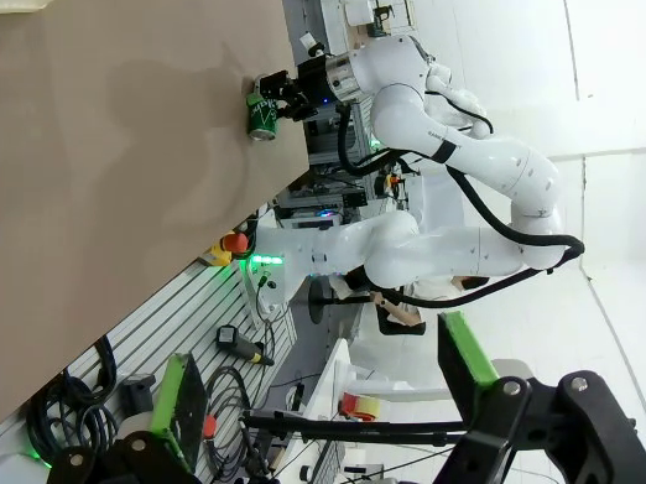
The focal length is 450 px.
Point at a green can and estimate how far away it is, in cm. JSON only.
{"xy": [260, 107], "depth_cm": 81.3}
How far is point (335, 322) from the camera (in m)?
4.182
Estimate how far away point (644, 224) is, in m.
3.867
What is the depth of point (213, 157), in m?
0.714
